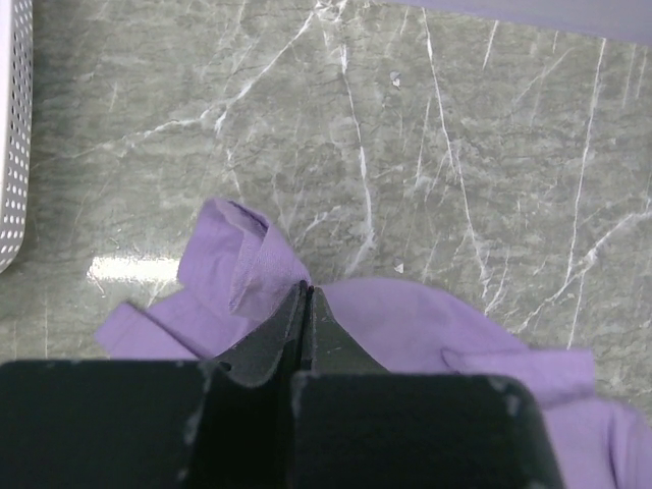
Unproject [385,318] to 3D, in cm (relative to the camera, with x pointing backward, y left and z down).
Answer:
(-39.0, -6.0, 7.0)

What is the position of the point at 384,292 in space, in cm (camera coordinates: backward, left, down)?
(-39.1, -5.9, 4.5)

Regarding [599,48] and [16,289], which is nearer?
[16,289]

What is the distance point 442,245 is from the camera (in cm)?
41.0

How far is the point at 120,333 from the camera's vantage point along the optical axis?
0.336 metres

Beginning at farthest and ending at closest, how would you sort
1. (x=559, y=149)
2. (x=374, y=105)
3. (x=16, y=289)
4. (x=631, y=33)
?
(x=631, y=33), (x=559, y=149), (x=374, y=105), (x=16, y=289)

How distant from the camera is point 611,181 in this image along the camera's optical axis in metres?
0.465

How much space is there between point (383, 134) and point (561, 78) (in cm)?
24.1

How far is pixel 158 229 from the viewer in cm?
35.4

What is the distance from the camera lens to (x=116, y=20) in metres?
0.365

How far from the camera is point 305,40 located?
0.403 metres

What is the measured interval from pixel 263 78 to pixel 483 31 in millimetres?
261

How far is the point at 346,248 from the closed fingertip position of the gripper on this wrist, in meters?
0.241

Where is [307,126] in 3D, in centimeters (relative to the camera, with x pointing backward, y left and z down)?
(-39.3, 1.7, -11.9)

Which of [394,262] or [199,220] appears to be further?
[394,262]

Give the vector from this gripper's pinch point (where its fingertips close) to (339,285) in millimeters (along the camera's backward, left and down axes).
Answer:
(-230, -20, 19)

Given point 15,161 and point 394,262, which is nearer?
point 15,161

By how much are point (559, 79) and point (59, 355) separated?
0.590 meters

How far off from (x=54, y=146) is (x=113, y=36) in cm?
11.6

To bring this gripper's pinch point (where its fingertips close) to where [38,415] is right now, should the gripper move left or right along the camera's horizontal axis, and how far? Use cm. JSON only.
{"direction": "left", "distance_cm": 1.7}

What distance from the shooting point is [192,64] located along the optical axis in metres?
0.376

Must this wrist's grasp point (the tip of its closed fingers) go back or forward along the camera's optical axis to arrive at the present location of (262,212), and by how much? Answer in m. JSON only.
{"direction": "forward", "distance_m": 0.225}

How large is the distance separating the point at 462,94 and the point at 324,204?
0.202m

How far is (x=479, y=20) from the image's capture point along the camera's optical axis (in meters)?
0.450

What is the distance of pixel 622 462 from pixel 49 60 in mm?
677

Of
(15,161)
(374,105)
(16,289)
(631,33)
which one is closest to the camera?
(15,161)

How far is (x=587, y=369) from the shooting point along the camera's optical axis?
0.425 meters
